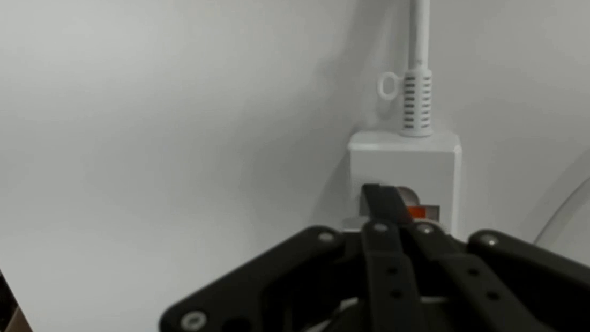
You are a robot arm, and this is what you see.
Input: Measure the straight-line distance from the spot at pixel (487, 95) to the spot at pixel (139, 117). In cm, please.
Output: About 19.4cm.
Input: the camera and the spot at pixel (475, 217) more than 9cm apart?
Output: Yes.
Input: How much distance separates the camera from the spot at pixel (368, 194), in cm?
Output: About 15.7cm.
